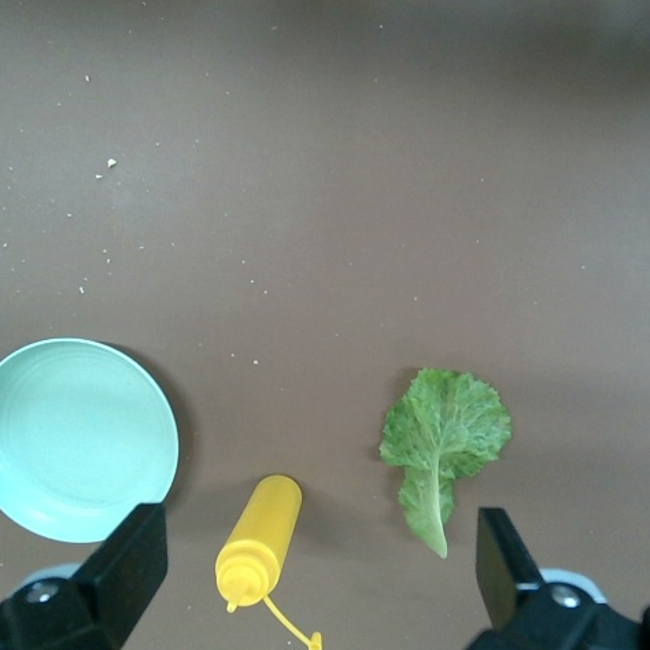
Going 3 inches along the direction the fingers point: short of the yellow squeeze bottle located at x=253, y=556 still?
yes
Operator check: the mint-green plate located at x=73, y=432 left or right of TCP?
left
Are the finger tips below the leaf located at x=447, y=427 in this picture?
yes
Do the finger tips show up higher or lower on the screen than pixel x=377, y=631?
higher
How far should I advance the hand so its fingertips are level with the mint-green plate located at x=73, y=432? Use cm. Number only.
34.6
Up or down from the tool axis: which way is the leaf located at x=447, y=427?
down
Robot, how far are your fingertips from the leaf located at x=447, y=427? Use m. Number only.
0.346
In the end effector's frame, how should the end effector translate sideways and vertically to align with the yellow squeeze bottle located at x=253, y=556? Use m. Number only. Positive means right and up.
(-0.064, -0.127)
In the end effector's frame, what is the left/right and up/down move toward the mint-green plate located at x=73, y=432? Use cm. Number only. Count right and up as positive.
(-26.8, -8.5)
